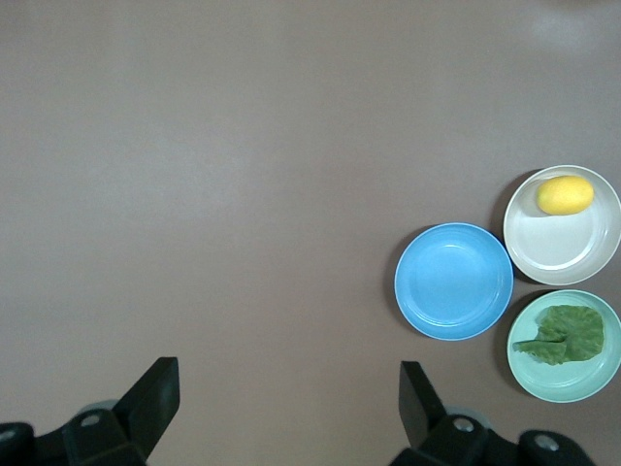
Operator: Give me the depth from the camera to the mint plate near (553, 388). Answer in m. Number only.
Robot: 0.626
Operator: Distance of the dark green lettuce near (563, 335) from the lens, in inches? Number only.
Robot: 24.2
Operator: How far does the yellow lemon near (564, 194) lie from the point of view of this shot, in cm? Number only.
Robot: 56.5
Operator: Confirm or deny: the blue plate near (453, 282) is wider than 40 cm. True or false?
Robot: False.
